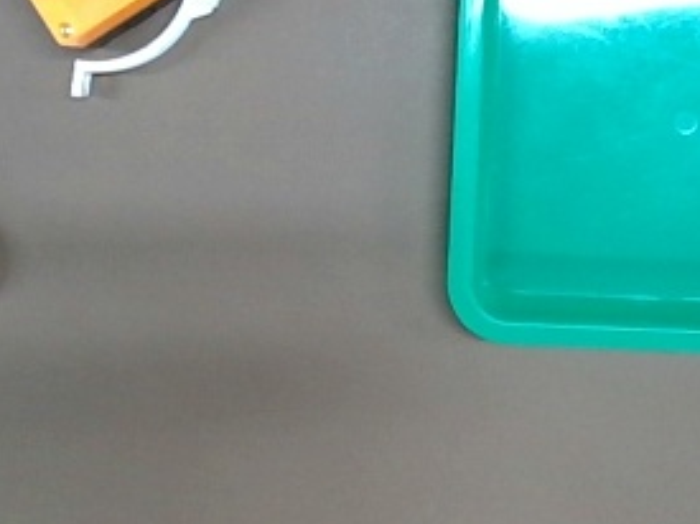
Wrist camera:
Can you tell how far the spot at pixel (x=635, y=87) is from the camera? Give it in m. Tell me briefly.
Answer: The z-distance from the camera to the spot at pixel (x=635, y=87) is 0.57 m.
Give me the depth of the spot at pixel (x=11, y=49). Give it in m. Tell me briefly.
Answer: From the lens, the spot at pixel (x=11, y=49) is about 0.58 m away.
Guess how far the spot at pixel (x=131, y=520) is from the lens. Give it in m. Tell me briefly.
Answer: Looking through the camera, the spot at pixel (x=131, y=520) is about 0.63 m away.
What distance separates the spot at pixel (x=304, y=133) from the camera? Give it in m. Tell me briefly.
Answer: The camera is separated from the spot at pixel (x=304, y=133) by 0.58 m.
